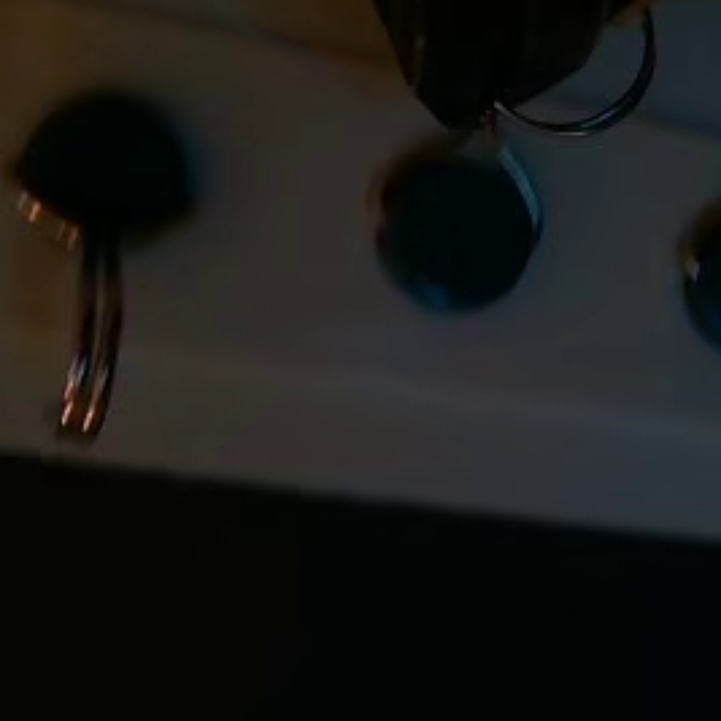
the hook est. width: 0.9 inches
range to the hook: 5.7 inches
